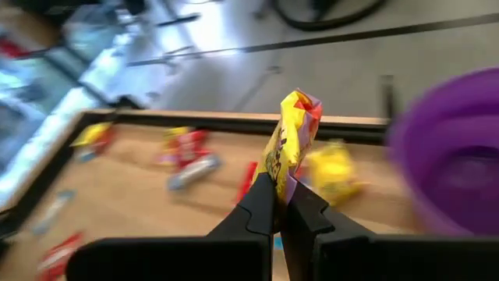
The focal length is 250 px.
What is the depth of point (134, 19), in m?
3.397
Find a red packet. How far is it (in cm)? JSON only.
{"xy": [52, 264], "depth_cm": 43.7}
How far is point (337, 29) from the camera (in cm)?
181.5
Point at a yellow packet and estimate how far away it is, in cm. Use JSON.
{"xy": [291, 139], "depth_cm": 8.8}
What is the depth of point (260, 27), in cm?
226.0
